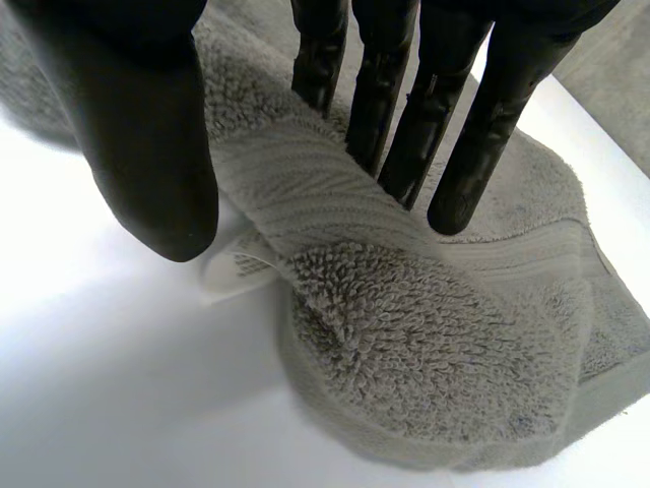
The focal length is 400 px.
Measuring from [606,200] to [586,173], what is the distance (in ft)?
0.116

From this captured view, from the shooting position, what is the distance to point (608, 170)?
1.505 feet

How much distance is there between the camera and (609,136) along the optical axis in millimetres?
531

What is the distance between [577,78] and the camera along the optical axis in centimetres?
55.0

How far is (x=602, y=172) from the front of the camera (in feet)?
1.465

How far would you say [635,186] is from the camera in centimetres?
46.9

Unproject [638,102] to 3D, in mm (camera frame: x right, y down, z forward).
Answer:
(403, -176, 505)

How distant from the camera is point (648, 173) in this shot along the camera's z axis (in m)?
0.506

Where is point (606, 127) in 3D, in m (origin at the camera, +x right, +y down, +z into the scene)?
(0.384, -0.152, 0.533)

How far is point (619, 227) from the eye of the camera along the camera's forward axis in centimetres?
38.9

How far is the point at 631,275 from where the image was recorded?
35.1 cm

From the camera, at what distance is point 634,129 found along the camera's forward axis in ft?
1.679

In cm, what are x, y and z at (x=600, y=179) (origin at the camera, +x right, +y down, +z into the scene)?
(30.5, -6.7, 43.2)
